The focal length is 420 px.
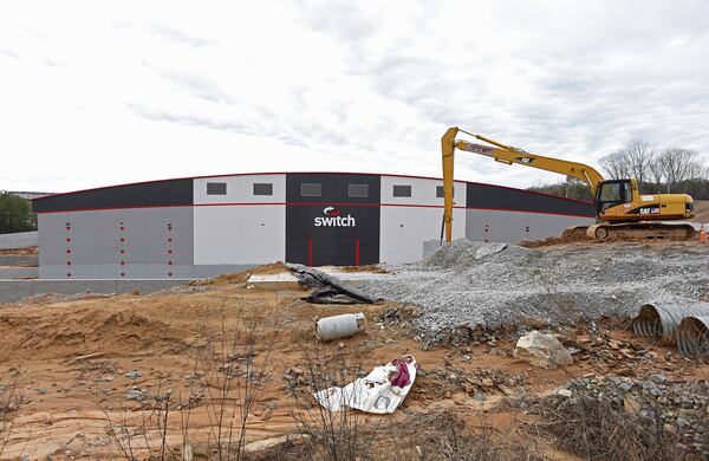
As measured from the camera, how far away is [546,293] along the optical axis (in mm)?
9305

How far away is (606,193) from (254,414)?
18.0 m

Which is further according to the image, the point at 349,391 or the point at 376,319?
the point at 376,319

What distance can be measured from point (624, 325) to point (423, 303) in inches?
160

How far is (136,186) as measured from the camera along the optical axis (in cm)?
2519

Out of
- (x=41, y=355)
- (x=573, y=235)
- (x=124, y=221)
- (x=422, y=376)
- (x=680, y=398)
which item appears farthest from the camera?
(x=124, y=221)

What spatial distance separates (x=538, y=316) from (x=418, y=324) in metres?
2.43

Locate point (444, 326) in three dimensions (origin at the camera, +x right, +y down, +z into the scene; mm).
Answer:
(1715, 1827, 7938)

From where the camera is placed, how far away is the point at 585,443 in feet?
11.4

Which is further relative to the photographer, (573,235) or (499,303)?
(573,235)

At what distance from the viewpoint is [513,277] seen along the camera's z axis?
12.2 metres

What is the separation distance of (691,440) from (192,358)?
7.01 metres

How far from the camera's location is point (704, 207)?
63.6 m

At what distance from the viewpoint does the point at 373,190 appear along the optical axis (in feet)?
86.5

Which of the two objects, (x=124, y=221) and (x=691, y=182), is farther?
(x=691, y=182)

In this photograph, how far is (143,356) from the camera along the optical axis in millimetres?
7754

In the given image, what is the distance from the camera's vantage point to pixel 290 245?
2592 cm

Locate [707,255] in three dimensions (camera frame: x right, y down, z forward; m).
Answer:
(10.82, 0.78, 12.83)

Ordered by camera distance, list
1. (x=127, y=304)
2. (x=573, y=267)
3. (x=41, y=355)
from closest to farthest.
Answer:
(x=41, y=355) < (x=127, y=304) < (x=573, y=267)

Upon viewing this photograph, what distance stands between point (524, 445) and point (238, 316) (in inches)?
287

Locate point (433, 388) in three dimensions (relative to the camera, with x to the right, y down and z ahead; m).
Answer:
(1.10, 2.20, 5.84)

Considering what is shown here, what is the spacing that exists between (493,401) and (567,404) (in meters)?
1.06

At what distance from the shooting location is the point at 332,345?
7.93 metres
